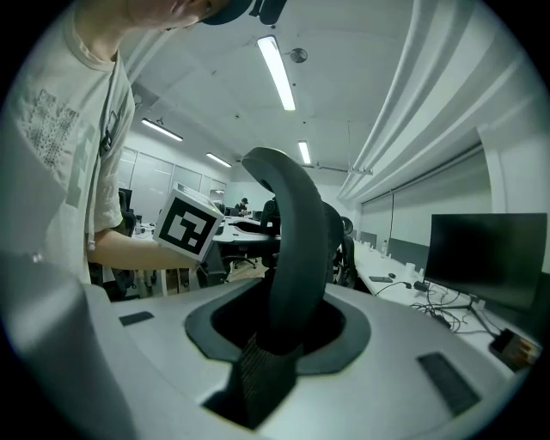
1. Find which of the spot at (299, 278) and the spot at (330, 124) lies farther from the camera.
The spot at (330, 124)
2. Quick sanity check: the spot at (183, 231) more than 0.05 metres out from the camera? (yes/no)
Yes
3. The spot at (203, 163) — depth?
3.97 metres
4. distance from camera to the spot at (329, 108)?
1.91 metres
